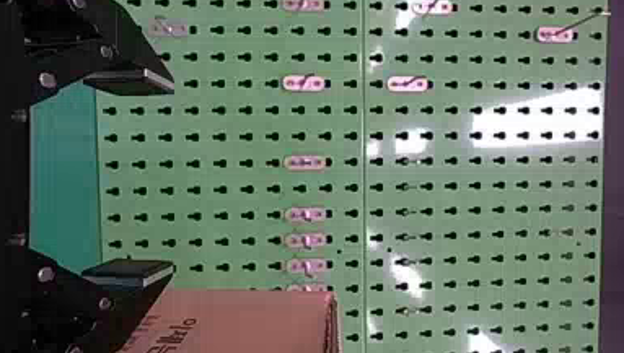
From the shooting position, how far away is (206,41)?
0.645m

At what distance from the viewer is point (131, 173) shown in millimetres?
653

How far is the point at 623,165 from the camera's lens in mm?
699

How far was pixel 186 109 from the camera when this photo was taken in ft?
2.144

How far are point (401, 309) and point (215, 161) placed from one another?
476mm

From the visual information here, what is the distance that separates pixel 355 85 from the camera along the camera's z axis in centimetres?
66.9

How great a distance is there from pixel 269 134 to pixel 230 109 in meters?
0.084

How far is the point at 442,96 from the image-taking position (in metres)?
0.667

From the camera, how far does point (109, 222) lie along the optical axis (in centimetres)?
65.5

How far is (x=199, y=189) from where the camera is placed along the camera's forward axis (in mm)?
669

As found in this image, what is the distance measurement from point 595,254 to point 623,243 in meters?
0.080

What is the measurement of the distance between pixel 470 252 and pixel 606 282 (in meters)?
0.324

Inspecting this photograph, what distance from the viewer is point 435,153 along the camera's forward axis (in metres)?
0.675

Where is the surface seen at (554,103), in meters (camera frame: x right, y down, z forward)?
(0.480, -0.145, 0.675)

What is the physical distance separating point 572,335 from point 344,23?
2.604ft

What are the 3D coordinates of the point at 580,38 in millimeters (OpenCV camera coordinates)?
(529, -273, 669)

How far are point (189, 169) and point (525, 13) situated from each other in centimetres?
71.2

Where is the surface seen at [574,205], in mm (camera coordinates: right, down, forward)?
(539, 60, 699)
